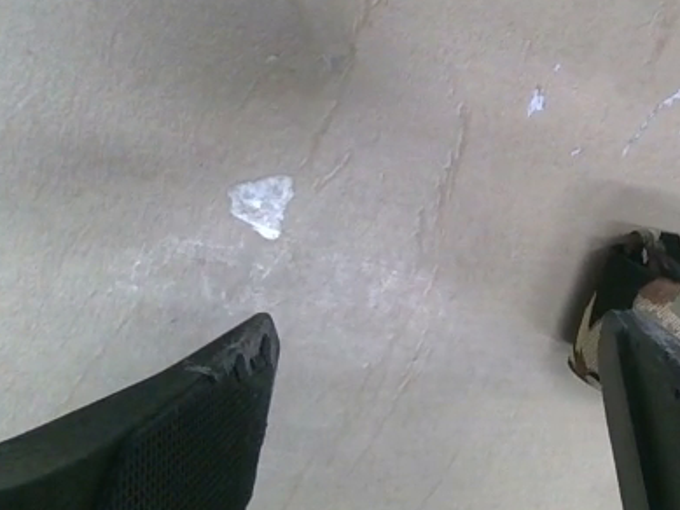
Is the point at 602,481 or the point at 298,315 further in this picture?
the point at 602,481

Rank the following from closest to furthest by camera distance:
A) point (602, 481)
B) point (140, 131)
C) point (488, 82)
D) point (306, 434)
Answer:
point (140, 131) → point (488, 82) → point (306, 434) → point (602, 481)

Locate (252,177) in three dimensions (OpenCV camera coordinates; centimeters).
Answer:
(-2.1, -2.0, 20.1)

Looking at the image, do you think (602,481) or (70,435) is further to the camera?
(602,481)

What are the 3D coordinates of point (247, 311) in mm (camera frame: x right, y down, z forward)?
(-24, 15, 214)

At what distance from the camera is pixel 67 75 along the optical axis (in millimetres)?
181

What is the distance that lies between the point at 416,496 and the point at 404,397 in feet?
0.130

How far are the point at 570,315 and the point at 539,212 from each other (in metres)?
0.041

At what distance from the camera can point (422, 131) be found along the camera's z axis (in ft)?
0.689

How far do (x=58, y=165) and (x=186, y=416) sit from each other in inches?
3.93

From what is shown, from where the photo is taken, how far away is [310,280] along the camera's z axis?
8.49 inches

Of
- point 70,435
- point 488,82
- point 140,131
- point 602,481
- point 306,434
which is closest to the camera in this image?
point 70,435

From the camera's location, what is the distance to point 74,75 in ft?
0.595

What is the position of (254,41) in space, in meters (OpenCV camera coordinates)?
(-0.020, -0.053, 0.189)

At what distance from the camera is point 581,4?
210 mm

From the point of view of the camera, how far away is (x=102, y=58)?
0.182m

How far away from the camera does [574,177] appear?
0.230m

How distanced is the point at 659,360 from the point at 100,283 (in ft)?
0.454

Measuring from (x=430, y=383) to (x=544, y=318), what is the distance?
0.044 m

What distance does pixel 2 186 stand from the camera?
186 mm

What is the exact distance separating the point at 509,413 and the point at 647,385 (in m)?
0.141

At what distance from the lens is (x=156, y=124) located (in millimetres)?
190

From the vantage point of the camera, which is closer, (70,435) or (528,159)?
(70,435)
